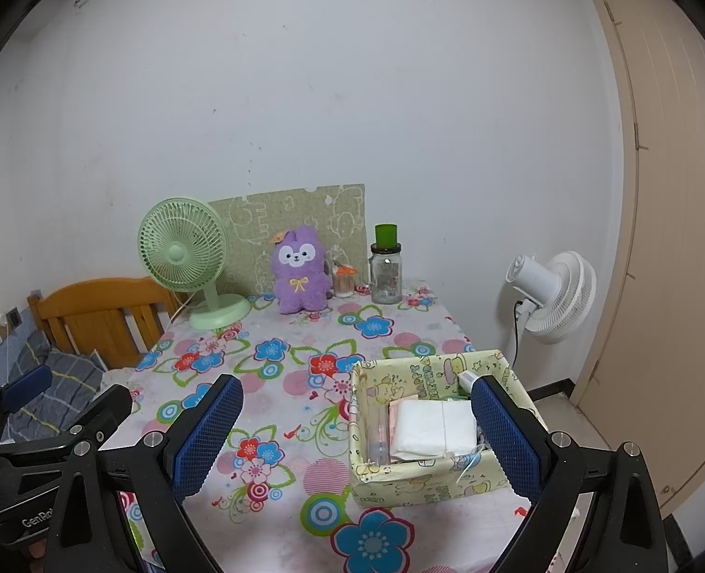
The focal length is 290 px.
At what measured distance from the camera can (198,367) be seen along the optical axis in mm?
505

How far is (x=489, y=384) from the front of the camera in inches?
3.86

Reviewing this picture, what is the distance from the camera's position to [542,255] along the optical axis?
2.793 feet

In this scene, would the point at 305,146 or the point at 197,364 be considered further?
the point at 305,146

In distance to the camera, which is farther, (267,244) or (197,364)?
(267,244)

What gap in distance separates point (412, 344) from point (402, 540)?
0.37m

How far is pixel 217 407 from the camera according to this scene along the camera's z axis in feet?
0.28

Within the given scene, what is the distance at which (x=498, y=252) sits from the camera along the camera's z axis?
32.89 inches

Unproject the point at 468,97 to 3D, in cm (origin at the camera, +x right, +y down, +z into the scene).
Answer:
(32.7, -54.2, 64.7)

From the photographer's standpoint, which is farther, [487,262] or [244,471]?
[487,262]

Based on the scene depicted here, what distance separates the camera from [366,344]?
21.94 inches

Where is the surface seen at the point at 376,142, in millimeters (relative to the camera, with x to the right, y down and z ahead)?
(61, -379, 693)

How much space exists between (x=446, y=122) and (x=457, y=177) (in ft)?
0.53

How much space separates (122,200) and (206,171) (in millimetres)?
318

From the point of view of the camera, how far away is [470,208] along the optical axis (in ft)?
2.55

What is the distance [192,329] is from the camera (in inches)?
25.51

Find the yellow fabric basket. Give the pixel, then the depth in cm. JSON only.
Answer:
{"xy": [405, 491], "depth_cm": 22.2}

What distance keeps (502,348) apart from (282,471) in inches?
37.57
